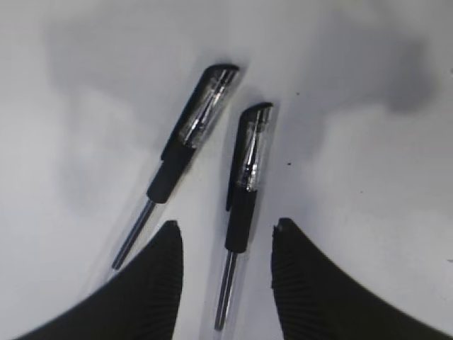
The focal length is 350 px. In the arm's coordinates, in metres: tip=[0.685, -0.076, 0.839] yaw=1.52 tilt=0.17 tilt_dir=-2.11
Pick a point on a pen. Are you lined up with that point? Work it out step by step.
Pen: pixel (205, 105)
Where the gripper would land: (234, 190)
Error right in the picture ≈ -0.013 m
Error up in the picture ≈ 0.036 m
Picture right, in the arm's axes = (cos(yaw), sin(yaw)) = (cos(1.52), sin(1.52)) = (0.051, 0.999)
Picture up, in the arm's axes = (-sin(yaw), cos(yaw)) = (-0.999, 0.051)
Move = error right * picture right + error up * picture up = -0.013 * (0.051, 0.999) + 0.036 * (-0.999, 0.051) = (-0.037, -0.011) m
New position = tip + move = (0.685, -0.076) + (-0.037, -0.011) = (0.648, -0.087) m
Length of the move = sqrt((-0.037)^2 + (-0.011)^2) = 0.039 m
Lined up (within 0.02 m)? 0.039 >= 0.02, so no
